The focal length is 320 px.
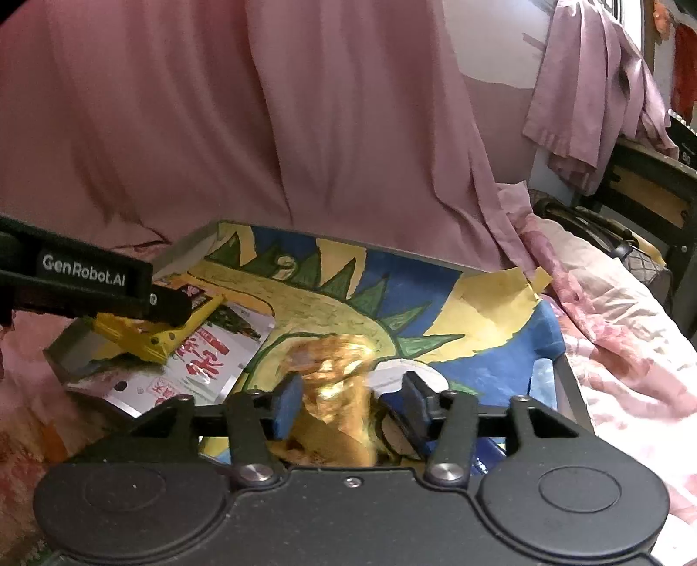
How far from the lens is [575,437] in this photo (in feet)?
0.20

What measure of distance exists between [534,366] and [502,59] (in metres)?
0.57

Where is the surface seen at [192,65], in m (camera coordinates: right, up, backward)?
(-0.197, 0.291, -0.288)

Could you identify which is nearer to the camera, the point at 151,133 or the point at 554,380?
the point at 554,380

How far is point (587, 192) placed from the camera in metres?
0.60

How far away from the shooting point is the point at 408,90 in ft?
1.21

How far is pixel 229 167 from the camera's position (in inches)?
15.10

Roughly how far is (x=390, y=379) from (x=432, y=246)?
247 mm

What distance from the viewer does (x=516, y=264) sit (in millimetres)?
377

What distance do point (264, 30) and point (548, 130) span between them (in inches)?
22.28

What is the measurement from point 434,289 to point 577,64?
614 millimetres

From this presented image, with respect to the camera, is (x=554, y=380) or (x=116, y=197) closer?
(x=554, y=380)

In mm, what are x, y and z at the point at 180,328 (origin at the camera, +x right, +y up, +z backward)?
(-96, -15, -163)

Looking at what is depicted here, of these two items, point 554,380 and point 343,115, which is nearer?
point 554,380

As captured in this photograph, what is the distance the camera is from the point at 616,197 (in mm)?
563

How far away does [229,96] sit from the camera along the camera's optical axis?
340 millimetres

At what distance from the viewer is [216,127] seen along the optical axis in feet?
1.14
